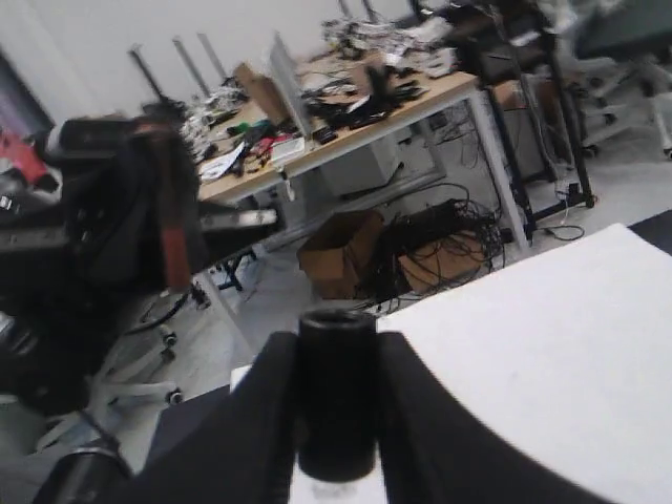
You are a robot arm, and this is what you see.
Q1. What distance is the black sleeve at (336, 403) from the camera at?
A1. 0.11 meters

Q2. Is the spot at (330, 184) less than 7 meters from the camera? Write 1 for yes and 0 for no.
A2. 1

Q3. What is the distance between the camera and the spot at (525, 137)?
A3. 2.35 meters

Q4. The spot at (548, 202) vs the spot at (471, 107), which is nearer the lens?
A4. the spot at (471, 107)

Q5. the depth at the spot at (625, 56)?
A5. 2.09 meters

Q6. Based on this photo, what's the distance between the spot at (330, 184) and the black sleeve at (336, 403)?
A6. 3.23 meters

